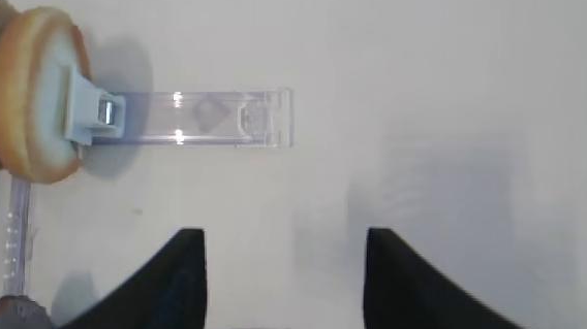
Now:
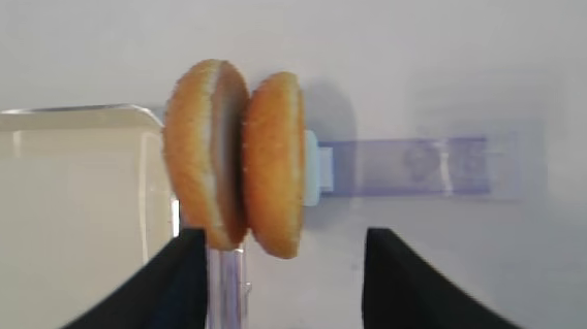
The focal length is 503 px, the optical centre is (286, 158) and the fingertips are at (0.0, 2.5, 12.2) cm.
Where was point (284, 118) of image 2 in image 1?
[21, 37]
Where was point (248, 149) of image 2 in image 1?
out of view
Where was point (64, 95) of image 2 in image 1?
out of view
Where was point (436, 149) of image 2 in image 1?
[223, 102]
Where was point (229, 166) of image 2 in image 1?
out of view
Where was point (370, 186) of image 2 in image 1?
[158, 134]
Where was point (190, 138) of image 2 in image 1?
out of view
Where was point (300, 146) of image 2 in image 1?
[30, 64]
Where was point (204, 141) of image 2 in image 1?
out of view
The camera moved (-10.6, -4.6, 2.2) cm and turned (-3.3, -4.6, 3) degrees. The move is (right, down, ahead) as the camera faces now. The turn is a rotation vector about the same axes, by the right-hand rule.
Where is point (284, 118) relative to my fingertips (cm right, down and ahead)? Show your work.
Same point in image 1: (21, 37)
Lens distortion: small
With the camera's turn undone = (21, 37) rotated by (3.3, 4.6, -3) degrees = (61, 24)
Disparity in x = 61 − 284 = -223 px
Pixels from centre = 61 − 286 = -225 px
Depth = (focal length × move right − pixels from centre × move ahead) / disparity = (503 × (-10.6) − (-225) × 2.2) / (-223) = (-5331.8 − (-495)) / (-223) = -4836.8 / (-223) = 21.7 cm
Right of the camera = (x − centre x) × depth / focal length = (284 − 286) × 21.7 / 503 = -0.1 cm
Down from the camera = (y − centre y) × depth / focal length = (118 − 158) × 21.7 / 503 = -1.7 cm
Offset = (right, down, depth) − fingertips = (-0.1, -1.7, 21.7) − (0.0, 2.5, 12.2) = (-0.1, -4.2, 9.5) cm
If I closed now, would that point be between the fingertips? no
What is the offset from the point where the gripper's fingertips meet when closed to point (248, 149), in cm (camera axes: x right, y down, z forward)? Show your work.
Same point in image 1: out of view, so can't triangulate
Depth by eye ≈ 22.6 cm
Right of the camera = (x − centre x) × depth / focal length = (248 − 286) × 22.6 / 503 = -1.7 cm
Down from the camera = (y − centre y) × depth / focal length = (149 − 158) × 22.6 / 503 = -0.4 cm
Offset = (right, down, depth) − fingertips = (-1.7, -0.4, 22.6) − (0.0, 2.5, 12.2) = (-1.7, -2.9, 10.4) cm
If I closed now, would that point be between the fingertips? no
